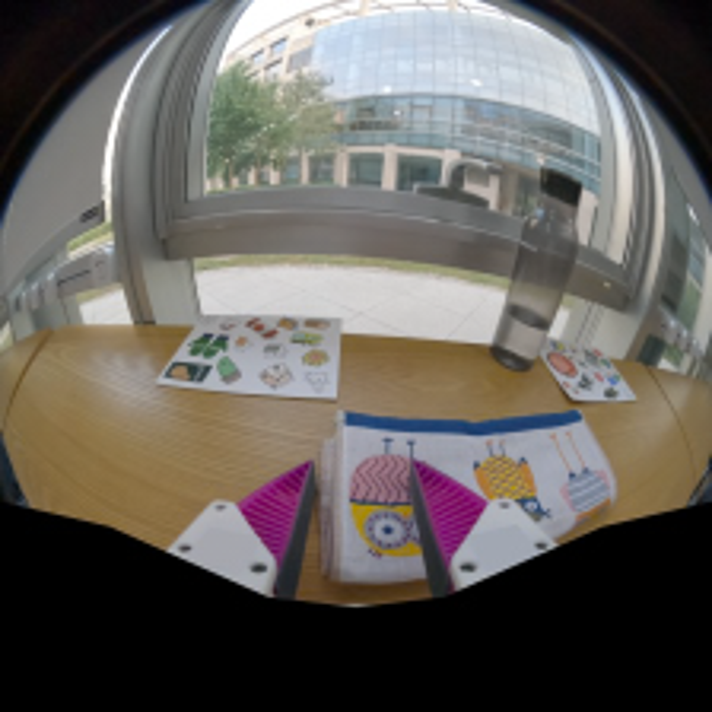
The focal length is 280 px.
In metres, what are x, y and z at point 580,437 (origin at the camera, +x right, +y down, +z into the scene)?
(0.228, 0.084, 0.203)

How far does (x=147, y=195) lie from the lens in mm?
265

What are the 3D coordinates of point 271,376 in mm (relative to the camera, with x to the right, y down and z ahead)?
(-88, 22, 281)

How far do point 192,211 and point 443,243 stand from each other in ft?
1.224

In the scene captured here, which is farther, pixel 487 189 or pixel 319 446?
pixel 487 189

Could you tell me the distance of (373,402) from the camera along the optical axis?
0.865ft

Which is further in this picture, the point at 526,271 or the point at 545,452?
the point at 526,271

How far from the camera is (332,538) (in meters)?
0.146

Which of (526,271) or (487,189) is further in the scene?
(487,189)

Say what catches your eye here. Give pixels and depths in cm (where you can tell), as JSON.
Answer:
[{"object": "wooden table", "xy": [96, 446]}, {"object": "white towel", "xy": [484, 468], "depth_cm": 19.1}]

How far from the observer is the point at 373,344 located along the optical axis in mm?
337

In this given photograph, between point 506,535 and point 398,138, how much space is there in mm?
445

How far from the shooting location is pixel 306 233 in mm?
342

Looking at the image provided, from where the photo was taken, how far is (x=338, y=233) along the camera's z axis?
345mm

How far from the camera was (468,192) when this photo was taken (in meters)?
0.339

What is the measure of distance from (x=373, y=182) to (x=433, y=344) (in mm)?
249

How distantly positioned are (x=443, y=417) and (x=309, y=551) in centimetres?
16.8

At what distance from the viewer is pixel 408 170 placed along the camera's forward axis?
1.094 feet
